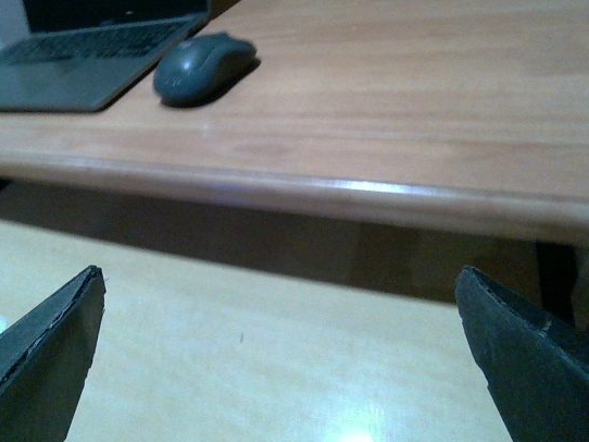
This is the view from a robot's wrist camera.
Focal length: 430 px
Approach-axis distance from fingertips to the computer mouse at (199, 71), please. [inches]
Approximately 9.6in
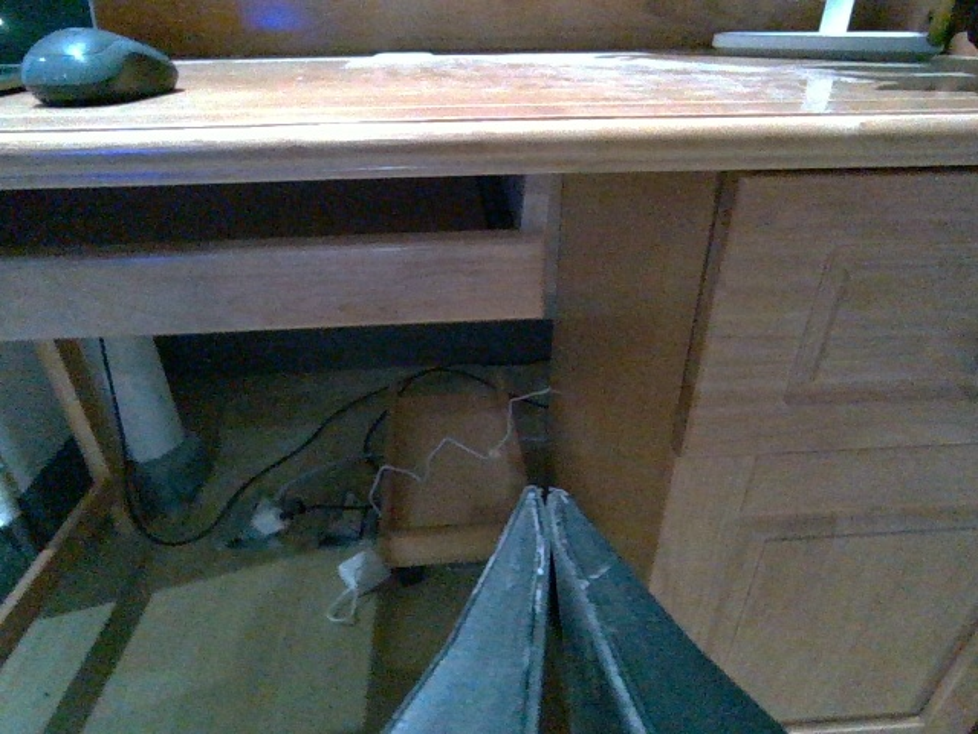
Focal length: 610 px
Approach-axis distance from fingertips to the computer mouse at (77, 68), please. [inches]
Approximately 12.7in
